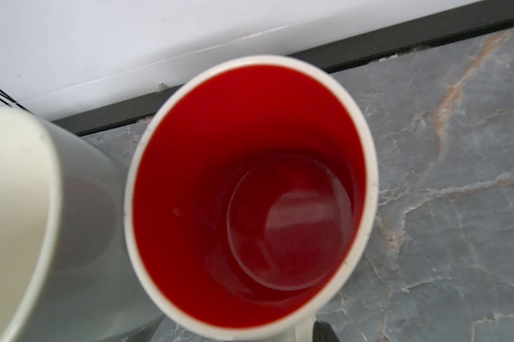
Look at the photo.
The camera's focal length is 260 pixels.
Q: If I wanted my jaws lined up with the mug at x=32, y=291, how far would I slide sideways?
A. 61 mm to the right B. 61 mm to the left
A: B. 61 mm to the left
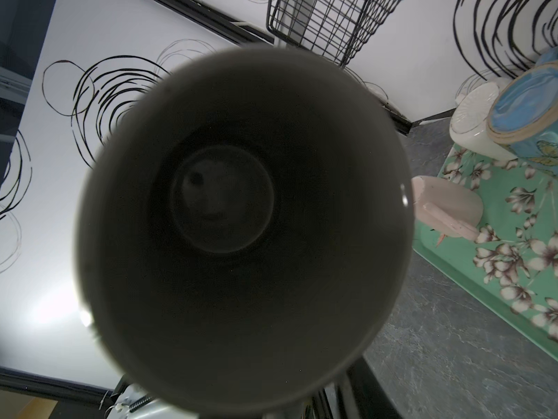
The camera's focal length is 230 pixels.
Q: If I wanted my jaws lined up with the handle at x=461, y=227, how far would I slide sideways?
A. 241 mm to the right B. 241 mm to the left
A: A. 241 mm to the right
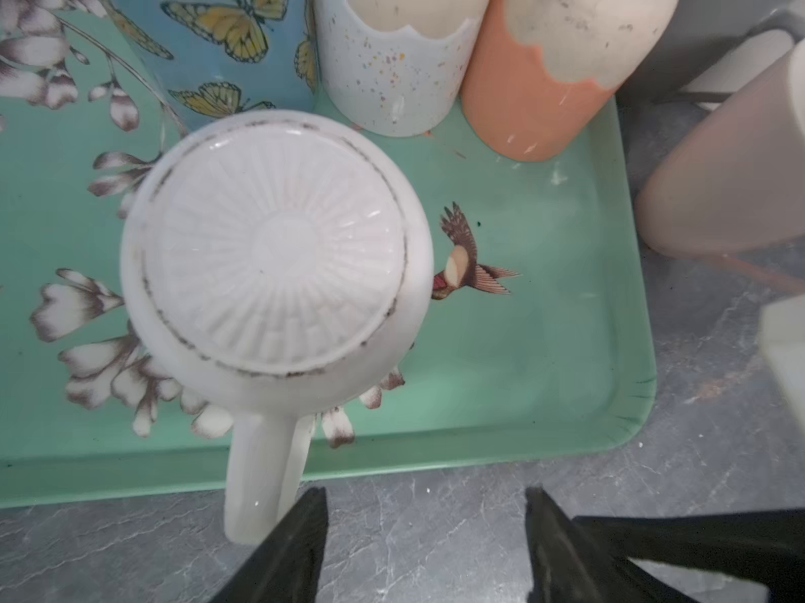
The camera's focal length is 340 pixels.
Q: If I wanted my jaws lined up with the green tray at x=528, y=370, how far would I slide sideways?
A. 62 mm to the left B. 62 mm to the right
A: B. 62 mm to the right
